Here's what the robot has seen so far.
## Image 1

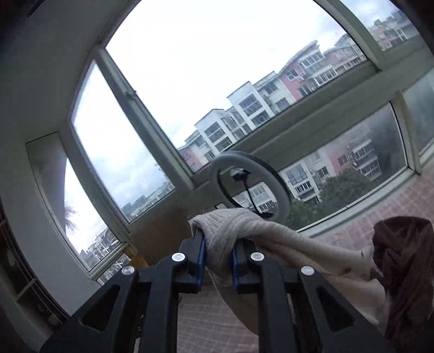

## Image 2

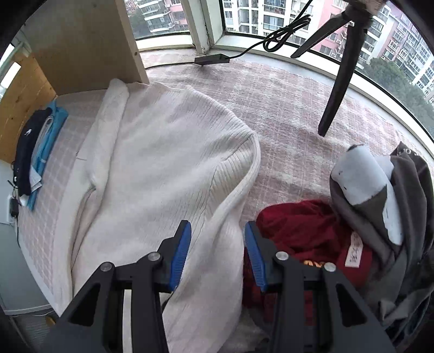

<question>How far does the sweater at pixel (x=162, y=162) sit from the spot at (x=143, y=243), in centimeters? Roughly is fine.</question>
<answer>10</answer>
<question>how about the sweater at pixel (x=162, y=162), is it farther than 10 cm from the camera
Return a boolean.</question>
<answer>true</answer>
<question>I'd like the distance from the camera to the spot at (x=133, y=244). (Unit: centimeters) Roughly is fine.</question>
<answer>18</answer>
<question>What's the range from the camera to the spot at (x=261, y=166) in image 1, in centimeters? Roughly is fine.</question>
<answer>33</answer>
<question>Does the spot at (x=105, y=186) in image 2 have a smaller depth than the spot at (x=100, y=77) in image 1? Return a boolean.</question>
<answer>true</answer>
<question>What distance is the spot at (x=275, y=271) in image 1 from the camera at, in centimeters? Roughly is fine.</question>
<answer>7</answer>
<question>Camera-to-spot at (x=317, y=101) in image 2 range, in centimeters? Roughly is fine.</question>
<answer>19</answer>
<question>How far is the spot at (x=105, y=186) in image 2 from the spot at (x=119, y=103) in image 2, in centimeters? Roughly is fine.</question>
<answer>15</answer>
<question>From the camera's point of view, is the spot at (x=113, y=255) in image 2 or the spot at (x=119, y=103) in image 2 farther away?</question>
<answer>spot at (x=119, y=103) in image 2</answer>
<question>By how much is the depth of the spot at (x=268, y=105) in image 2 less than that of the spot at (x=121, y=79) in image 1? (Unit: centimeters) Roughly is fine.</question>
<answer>37</answer>
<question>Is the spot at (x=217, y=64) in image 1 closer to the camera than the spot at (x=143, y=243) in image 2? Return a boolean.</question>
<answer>false</answer>
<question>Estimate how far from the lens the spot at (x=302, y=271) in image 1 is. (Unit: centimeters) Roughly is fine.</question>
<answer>6</answer>
